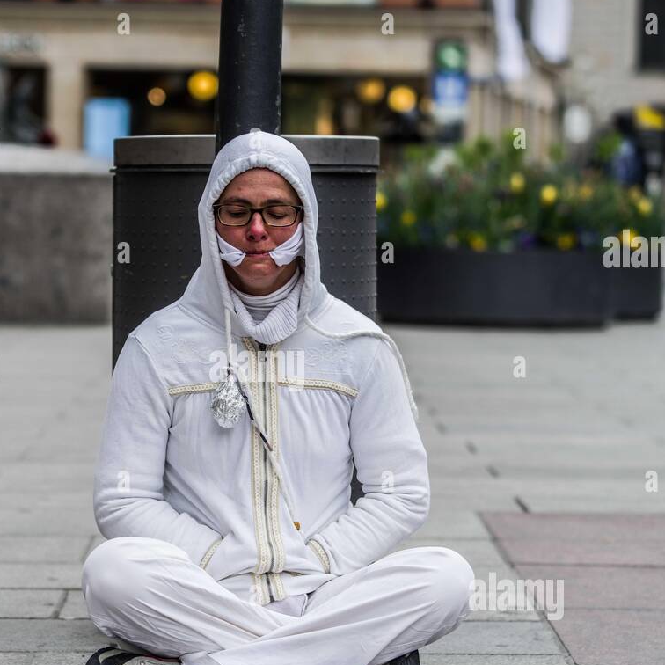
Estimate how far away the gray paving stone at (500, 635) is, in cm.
477.7
